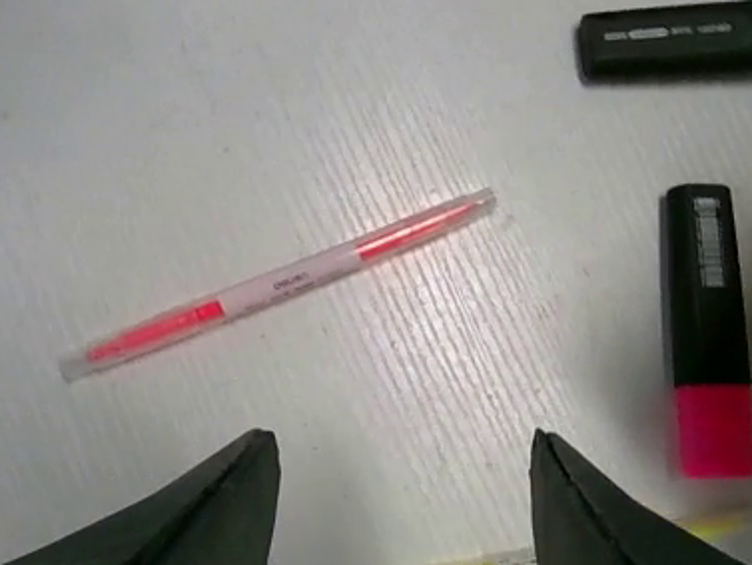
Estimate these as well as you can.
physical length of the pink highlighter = 0.10 m
